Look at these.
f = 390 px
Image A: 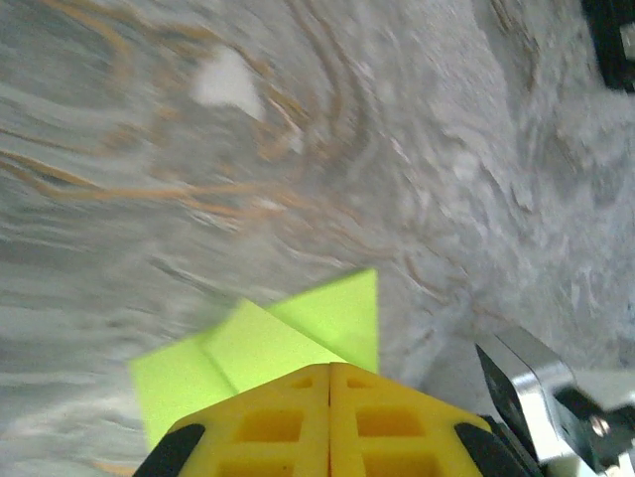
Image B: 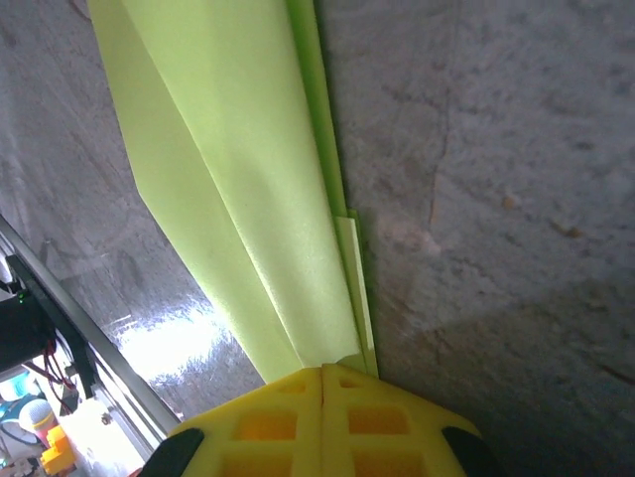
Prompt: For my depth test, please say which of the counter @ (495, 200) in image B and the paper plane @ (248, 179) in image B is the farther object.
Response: the paper plane

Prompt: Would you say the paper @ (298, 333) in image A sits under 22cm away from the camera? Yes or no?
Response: yes

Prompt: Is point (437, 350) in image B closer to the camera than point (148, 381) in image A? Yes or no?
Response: yes

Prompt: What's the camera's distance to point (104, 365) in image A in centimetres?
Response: 10.1cm

